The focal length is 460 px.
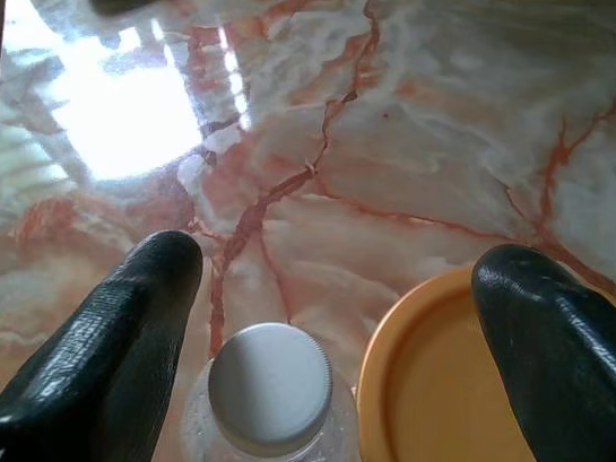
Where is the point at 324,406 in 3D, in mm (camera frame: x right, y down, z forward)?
(4, 37, 97)

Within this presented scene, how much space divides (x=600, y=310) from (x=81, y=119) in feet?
1.194

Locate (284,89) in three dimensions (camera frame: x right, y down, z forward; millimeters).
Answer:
(-18, -106, 347)

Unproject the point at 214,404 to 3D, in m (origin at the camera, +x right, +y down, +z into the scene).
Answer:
(-0.020, 0.037, 0.097)

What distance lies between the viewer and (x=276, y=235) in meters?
0.274

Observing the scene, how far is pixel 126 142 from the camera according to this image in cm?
32.8

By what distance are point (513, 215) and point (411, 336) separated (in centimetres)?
12.7

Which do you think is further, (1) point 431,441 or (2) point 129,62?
(2) point 129,62

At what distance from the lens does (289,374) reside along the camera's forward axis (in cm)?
10.0

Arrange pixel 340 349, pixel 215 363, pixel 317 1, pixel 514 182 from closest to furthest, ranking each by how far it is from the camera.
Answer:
1. pixel 215 363
2. pixel 340 349
3. pixel 514 182
4. pixel 317 1

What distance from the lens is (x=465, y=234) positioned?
0.267 meters

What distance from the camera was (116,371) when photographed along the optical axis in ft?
0.201

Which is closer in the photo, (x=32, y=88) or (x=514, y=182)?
(x=514, y=182)

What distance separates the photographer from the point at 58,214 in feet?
0.964

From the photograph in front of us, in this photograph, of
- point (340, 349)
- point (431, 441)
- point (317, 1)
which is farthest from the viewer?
point (317, 1)

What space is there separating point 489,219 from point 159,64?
0.933 feet

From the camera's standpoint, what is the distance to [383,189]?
0.287 m

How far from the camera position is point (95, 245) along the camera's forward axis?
277 millimetres

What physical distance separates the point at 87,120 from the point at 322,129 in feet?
0.585

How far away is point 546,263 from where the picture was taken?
0.088 meters

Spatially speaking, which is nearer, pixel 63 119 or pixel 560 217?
pixel 560 217

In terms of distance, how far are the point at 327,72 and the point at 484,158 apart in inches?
5.42

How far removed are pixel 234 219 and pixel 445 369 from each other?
0.517ft
